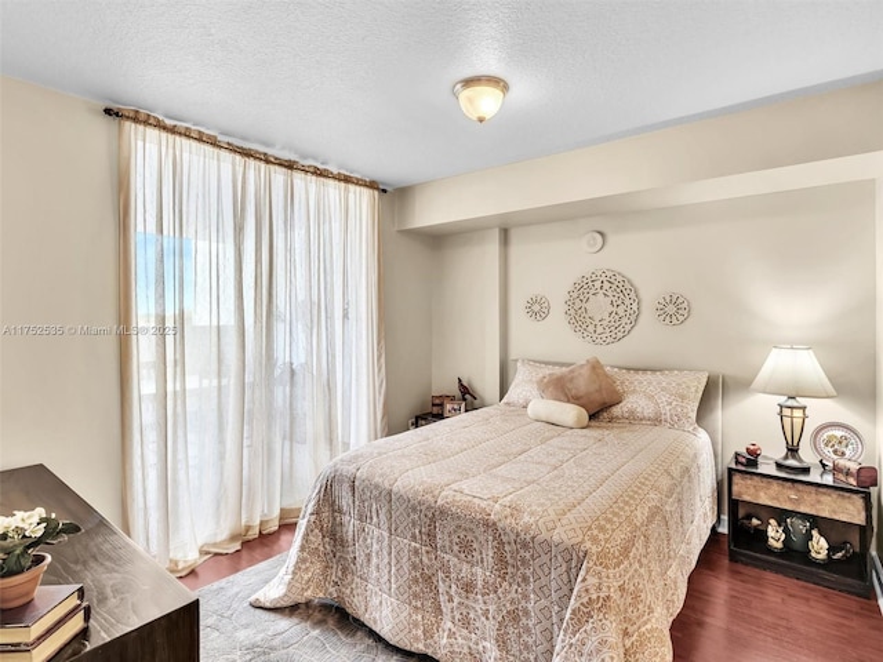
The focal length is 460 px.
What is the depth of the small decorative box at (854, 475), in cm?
243.2
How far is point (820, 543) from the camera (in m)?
2.565
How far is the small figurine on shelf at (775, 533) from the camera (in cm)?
270.9
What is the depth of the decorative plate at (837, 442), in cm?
276.0
